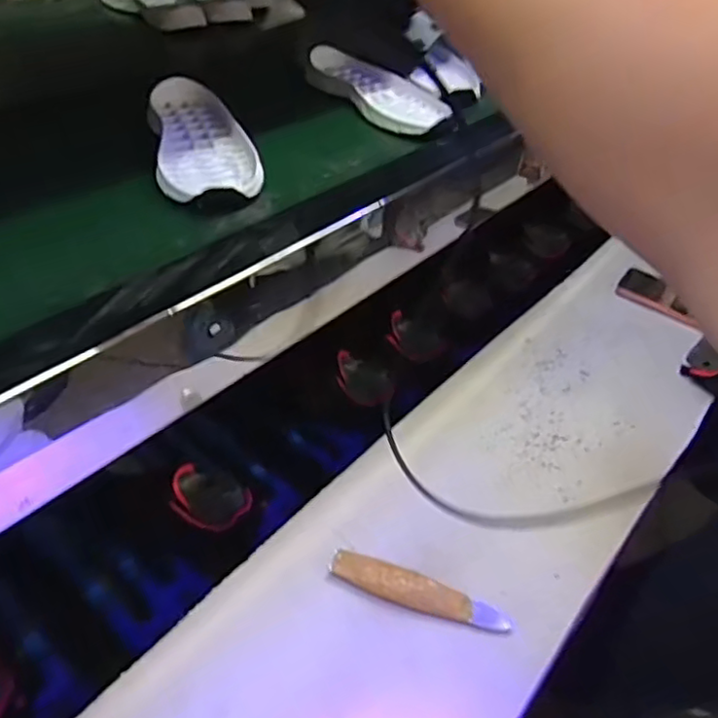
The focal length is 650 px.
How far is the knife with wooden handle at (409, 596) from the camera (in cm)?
57.6
